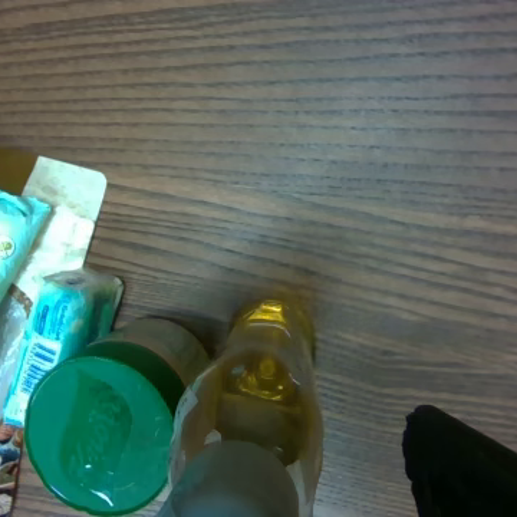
If someone at the camera is told to take the rightmost of the two, which do they pick, the bottle at pixel (247, 437) or the green lid?
the bottle

Judging sizes from this photo as if everything were the same distance away, would you underestimate or overestimate the size of the bottle at pixel (247, 437) relative to the green lid?
overestimate

Suppose you skip the green lid except when it is nearer the camera than the bottle at pixel (247, 437). Do you skip the green lid?
yes

If horizontal pixel positions are counted from the image's right edge, is the green lid's value smaller or larger than the gripper's?
larger

